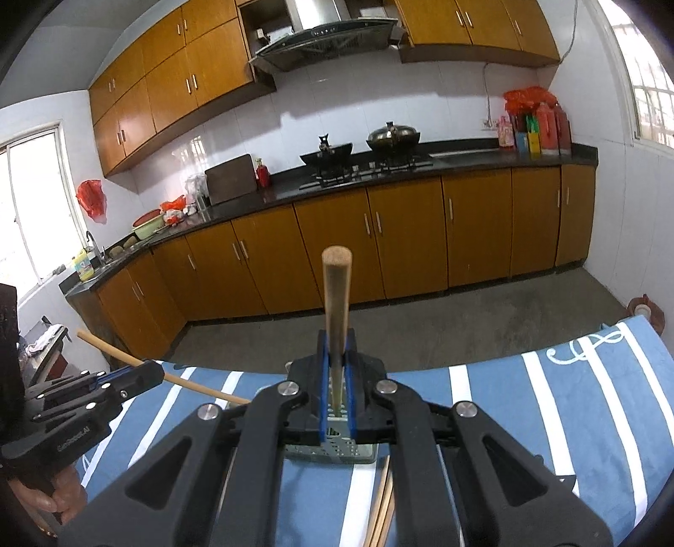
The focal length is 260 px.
Quick one: depth of the surface at (544,190) in metres? Leave out the unit.
1.04
Quick one: depth of the surface at (511,197) in metres? Leave out the unit.
1.11
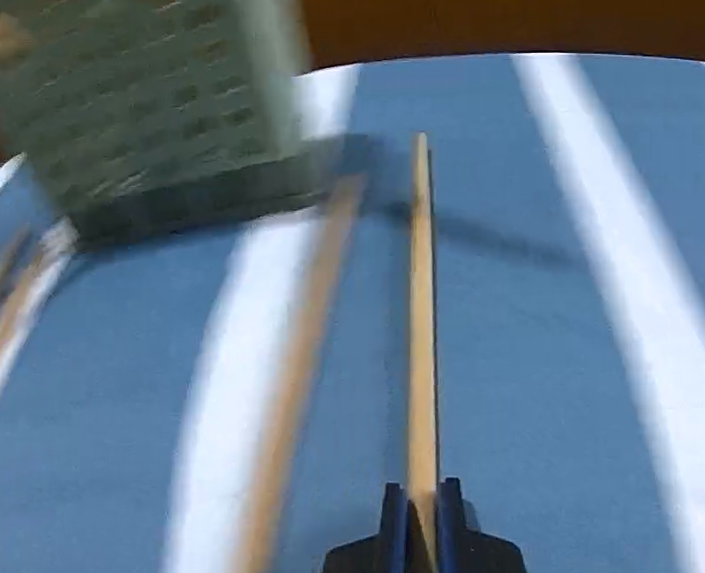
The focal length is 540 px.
Quick one: depth of the surface at (399,423) in metres? Leave out the unit.
0.14
Quick one: depth of the surface at (543,349) in metres? Leave out the unit.
0.15
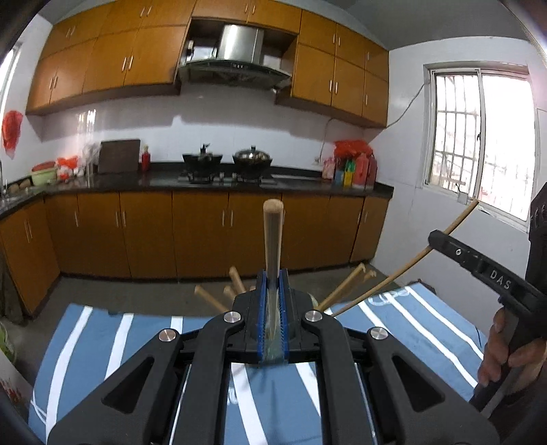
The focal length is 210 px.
Quick one: depth of the surface at (309,103) in metres? Leave out the unit.
1.60
Quick one: depth of the surface at (143,112) in metres? Leave out the unit.
1.41
